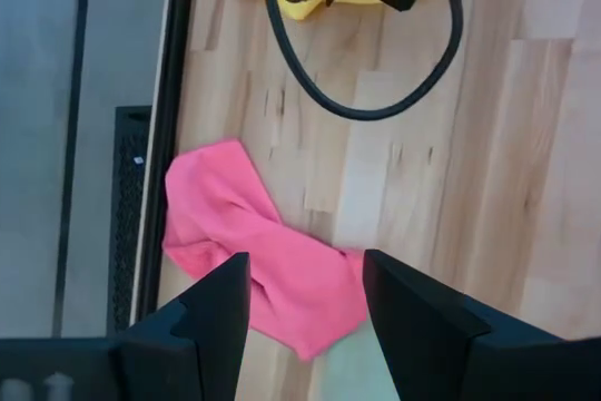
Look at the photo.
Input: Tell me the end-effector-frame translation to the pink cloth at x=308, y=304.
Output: right by 1 inch, down by 7 inches, forward by 9 inches
